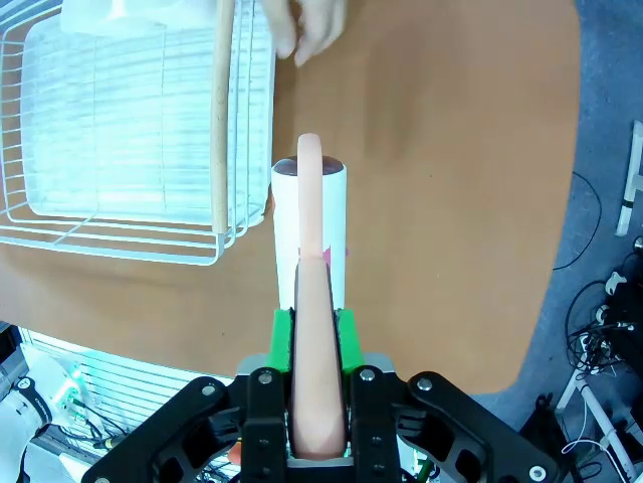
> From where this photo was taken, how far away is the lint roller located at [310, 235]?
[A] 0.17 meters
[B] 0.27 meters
[A] 0.17 meters
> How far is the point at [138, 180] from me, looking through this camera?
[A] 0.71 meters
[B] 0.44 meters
[B] 0.44 meters
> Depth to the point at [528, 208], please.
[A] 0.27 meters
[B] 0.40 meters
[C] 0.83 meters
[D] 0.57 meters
[B] 0.40 meters
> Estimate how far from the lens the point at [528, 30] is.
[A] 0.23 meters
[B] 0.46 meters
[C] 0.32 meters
[C] 0.32 meters
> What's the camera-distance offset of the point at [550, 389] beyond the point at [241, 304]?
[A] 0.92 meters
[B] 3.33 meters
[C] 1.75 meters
[A] 0.92 meters
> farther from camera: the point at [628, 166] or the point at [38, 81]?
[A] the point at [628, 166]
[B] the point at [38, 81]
[A] the point at [628, 166]
